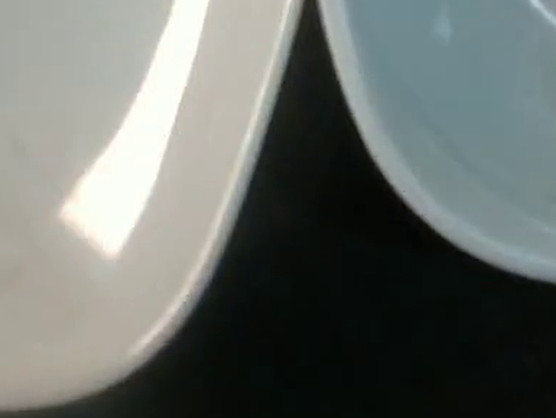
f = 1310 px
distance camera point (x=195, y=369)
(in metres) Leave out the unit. 0.236
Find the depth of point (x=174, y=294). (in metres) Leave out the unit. 0.210
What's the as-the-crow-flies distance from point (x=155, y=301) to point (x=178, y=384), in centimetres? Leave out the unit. 3.0
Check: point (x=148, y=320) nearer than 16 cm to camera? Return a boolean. false
